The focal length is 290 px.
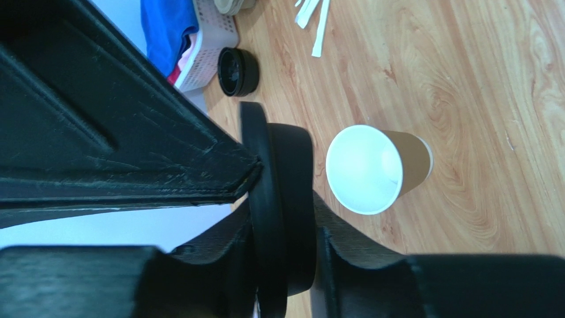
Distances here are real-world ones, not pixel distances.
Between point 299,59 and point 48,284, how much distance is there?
0.466 m

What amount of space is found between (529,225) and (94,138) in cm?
33.0

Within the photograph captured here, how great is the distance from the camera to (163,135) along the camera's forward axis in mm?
72

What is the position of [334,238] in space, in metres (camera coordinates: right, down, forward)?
(0.014, 0.023, 0.085)

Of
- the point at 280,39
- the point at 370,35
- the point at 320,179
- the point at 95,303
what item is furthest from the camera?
the point at 280,39

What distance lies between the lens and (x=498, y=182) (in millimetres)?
270

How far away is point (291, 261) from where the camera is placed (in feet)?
0.311

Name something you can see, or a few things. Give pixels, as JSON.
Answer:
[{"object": "black lid", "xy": [282, 212]}]

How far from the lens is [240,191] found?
0.081m

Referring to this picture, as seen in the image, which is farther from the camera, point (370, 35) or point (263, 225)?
point (370, 35)

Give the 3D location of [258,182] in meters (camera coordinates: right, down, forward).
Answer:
(-0.008, 0.006, 0.084)

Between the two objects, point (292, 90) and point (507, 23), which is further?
point (292, 90)

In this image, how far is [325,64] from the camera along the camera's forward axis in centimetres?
41.9

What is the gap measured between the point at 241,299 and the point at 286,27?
47.5cm

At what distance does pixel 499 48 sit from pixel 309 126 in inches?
10.27

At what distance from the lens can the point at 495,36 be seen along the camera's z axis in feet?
0.846

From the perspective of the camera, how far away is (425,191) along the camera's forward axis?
326 millimetres

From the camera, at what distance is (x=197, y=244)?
0.258 feet
